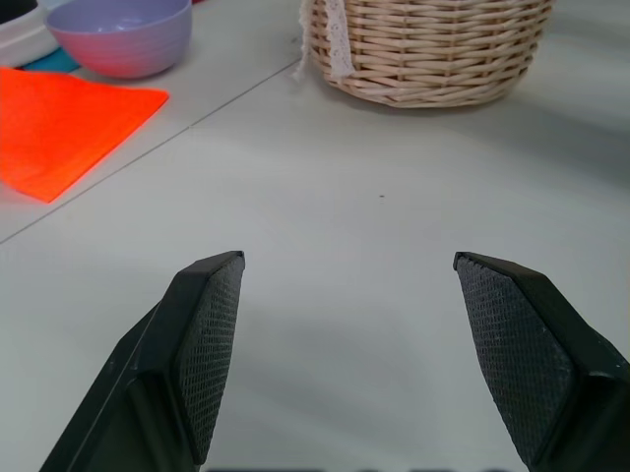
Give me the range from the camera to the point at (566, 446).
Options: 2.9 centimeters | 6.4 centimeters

6.4 centimeters

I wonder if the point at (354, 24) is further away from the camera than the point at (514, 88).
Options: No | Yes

No

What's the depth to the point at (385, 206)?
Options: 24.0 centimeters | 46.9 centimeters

24.0 centimeters

